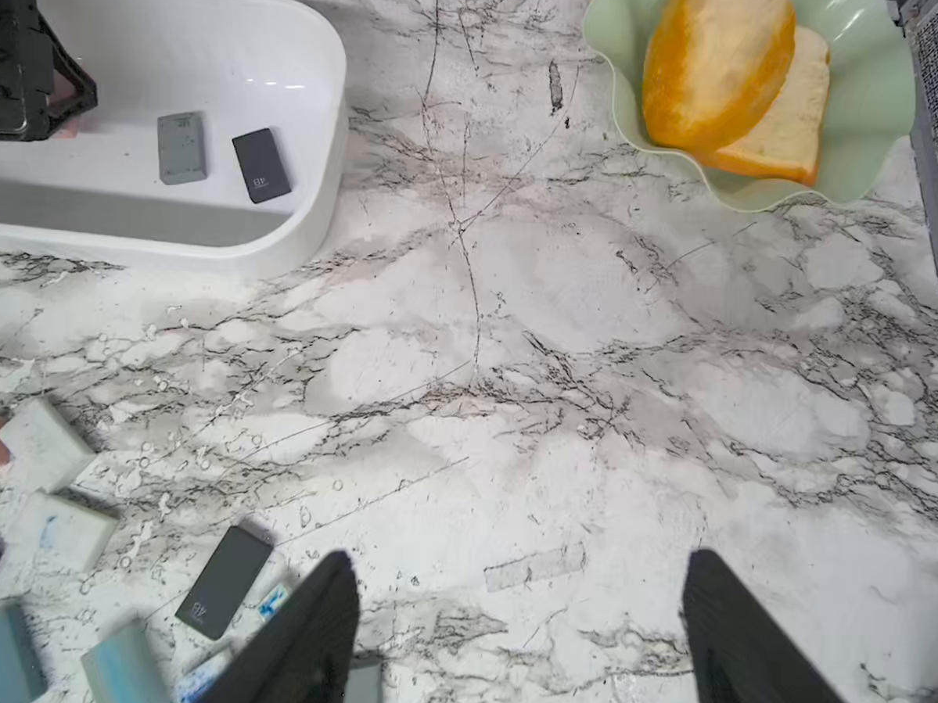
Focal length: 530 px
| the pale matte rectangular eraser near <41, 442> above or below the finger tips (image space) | above |
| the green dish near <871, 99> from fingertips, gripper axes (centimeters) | 24 to the right / 3 up / 32 forward |
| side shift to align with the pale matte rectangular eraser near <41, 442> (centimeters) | 27 to the left |
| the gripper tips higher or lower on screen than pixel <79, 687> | higher |
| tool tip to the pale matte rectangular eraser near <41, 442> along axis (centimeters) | 16 |
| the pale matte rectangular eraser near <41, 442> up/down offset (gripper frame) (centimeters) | 11 down |
